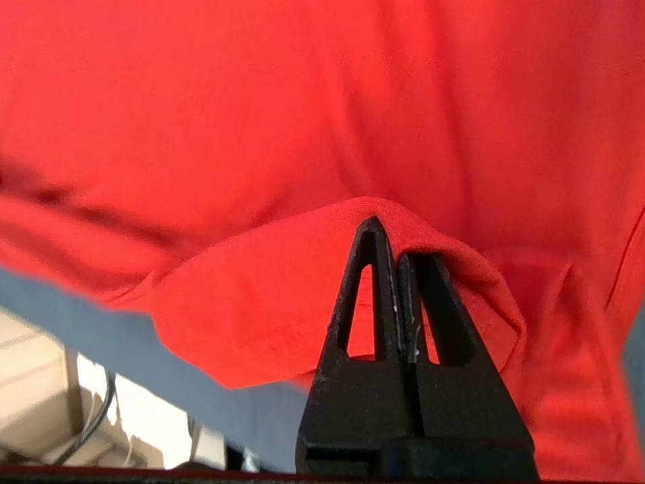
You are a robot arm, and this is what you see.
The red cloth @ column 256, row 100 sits 20.9 cm from the camera.
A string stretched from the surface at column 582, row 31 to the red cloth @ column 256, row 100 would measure 13.8 cm.
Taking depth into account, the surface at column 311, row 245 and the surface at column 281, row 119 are 7.2 cm apart.
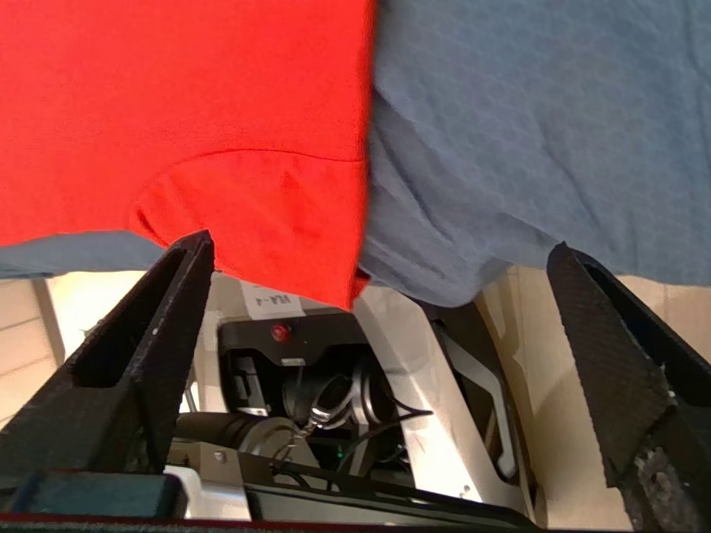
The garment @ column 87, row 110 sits 27.7 cm from the camera.
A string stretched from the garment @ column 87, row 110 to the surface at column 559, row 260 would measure 27.8 cm.
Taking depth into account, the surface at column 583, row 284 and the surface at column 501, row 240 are 11.8 cm apart.
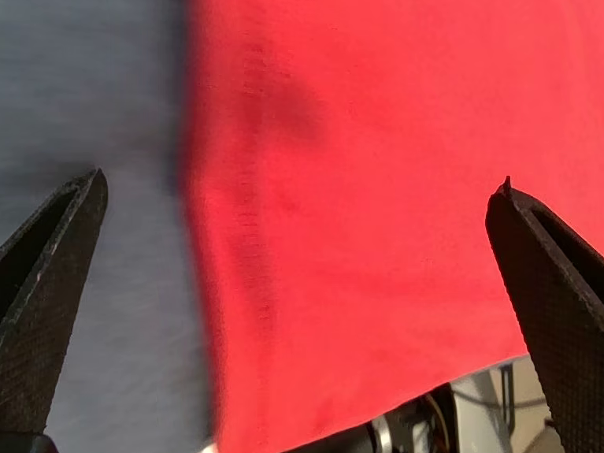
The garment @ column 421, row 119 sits 16.5 cm from the camera.
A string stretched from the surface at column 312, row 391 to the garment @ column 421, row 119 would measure 9.8 cm.
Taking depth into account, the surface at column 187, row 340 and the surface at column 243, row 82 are 7.3 cm apart.
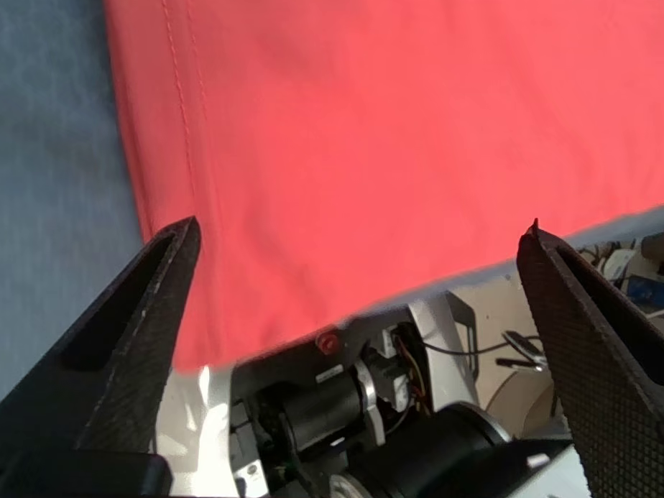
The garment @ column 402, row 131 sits 19.4 cm from the camera.
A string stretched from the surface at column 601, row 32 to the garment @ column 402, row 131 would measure 14.4 cm.
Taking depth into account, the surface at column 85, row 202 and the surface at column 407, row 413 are 71.7 cm apart.
